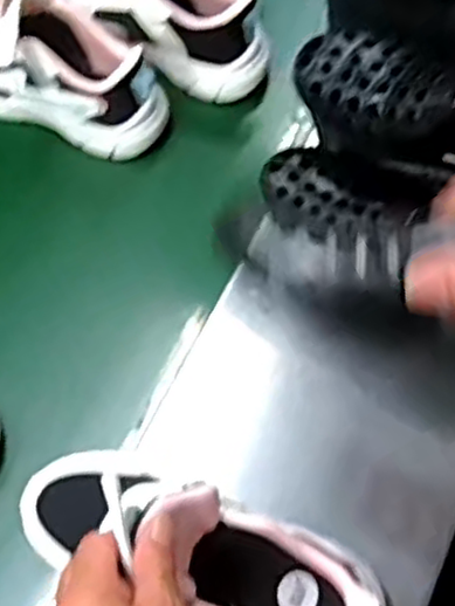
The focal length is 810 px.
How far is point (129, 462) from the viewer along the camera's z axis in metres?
0.575

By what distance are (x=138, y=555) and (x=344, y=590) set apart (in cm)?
13.4

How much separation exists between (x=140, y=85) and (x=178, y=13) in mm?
74

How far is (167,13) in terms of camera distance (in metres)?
0.688

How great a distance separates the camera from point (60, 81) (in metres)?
0.683

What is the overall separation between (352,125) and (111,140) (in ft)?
0.860

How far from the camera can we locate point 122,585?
435mm

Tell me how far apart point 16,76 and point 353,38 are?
12.55 inches

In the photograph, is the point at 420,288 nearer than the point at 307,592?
Yes

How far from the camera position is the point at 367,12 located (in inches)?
21.94

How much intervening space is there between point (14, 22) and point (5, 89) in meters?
0.089

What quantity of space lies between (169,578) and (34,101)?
1.483ft

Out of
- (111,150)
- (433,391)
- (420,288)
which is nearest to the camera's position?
(420,288)

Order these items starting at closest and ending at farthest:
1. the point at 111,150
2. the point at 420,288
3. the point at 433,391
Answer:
the point at 420,288 → the point at 433,391 → the point at 111,150

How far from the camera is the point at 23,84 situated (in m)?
0.709

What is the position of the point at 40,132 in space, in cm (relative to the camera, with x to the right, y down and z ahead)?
(-17.5, -16.0, 76.4)

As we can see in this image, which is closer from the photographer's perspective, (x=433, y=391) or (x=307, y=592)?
(x=307, y=592)

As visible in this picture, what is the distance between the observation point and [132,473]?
565 millimetres

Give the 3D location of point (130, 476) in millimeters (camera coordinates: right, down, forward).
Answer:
(-65, 117, 560)

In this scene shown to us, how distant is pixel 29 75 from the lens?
2.294ft

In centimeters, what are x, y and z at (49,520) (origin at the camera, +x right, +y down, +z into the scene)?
(-11.7, 14.3, 55.3)

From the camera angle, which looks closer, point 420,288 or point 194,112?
point 420,288

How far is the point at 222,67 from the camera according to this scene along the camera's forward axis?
0.729 meters
